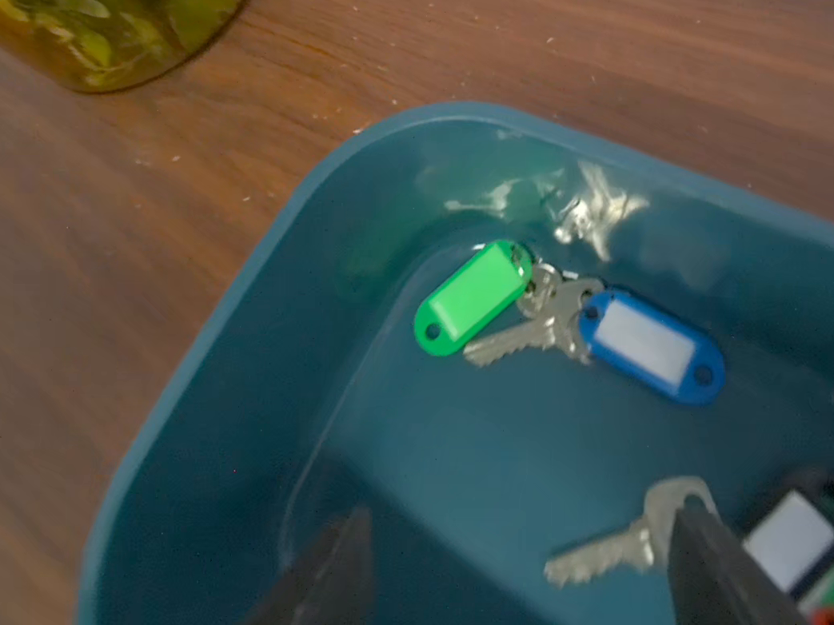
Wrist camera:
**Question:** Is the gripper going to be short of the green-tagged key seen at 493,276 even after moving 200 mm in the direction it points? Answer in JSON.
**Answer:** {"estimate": false}

